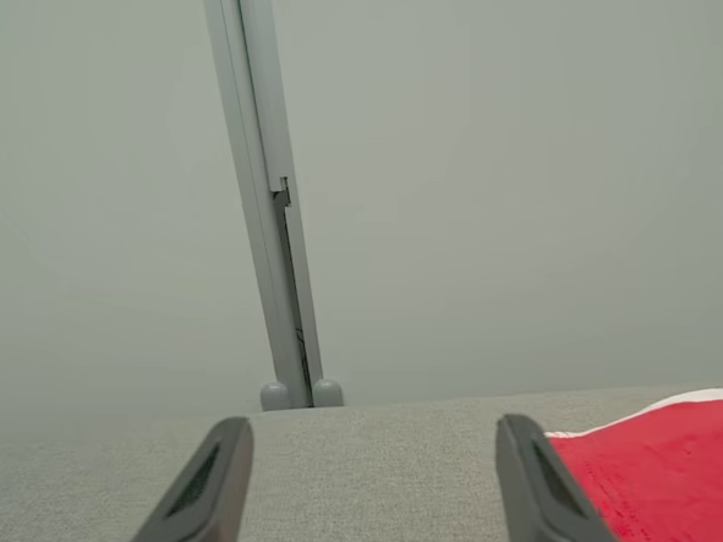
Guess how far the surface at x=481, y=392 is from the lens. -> 31.4 in
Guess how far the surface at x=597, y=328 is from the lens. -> 30.2 in
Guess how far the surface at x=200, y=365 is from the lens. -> 31.9 in
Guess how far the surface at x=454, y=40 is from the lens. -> 27.4 in
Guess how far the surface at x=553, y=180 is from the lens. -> 28.5 in
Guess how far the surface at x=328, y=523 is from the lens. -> 11.9 in
